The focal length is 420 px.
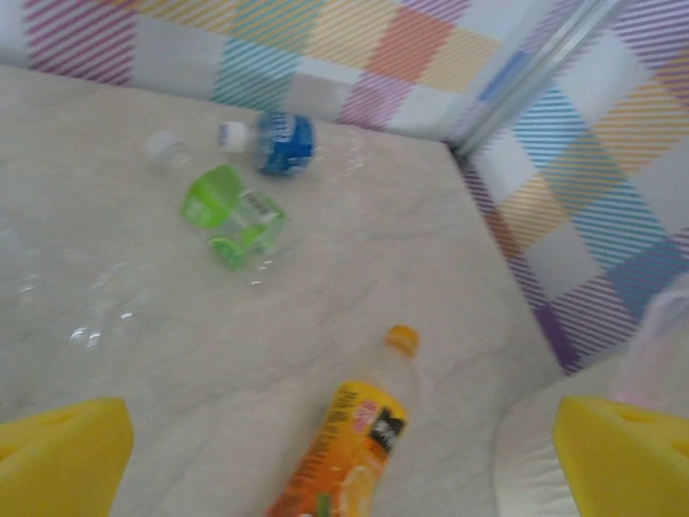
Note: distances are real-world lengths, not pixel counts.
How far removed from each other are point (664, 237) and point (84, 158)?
631mm

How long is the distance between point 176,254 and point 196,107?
0.20m

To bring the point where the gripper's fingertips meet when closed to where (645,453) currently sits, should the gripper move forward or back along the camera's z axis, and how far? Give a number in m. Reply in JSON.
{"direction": "back", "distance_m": 0.026}

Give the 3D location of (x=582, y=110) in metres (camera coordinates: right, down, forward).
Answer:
(0.333, -0.204, 0.571)

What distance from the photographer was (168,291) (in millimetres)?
349

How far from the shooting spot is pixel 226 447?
307 millimetres

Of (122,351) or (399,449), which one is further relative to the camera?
(399,449)

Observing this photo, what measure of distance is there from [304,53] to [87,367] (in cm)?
39.3

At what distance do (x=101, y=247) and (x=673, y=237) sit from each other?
0.60 m

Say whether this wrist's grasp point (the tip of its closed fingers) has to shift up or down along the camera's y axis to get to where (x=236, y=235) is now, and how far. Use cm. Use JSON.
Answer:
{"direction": "up", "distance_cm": 5.6}

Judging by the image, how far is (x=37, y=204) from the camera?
0.34 metres

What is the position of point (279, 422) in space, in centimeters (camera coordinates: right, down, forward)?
(-4.7, 12.9, 33.4)

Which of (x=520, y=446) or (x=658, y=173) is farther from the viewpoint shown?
(x=658, y=173)

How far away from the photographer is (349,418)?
30.6cm

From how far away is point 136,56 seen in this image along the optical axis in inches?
16.90

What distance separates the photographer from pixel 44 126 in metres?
0.38

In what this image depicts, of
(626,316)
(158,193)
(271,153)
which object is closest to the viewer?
(158,193)

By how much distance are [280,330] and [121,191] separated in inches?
7.47

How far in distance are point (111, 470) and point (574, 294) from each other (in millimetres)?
629

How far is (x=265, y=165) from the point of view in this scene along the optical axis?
0.45 meters

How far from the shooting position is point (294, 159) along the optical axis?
0.44m

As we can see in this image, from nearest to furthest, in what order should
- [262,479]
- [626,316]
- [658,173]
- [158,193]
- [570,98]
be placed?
[262,479]
[158,193]
[658,173]
[626,316]
[570,98]

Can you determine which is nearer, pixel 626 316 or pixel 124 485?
pixel 124 485

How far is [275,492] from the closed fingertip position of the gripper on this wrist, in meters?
0.26

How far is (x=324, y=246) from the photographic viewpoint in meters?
0.46

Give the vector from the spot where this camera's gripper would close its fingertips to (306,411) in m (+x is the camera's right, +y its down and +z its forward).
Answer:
(-0.027, 0.090, 0.256)

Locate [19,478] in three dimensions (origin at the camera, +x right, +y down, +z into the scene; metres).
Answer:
(-0.048, 0.033, 0.063)
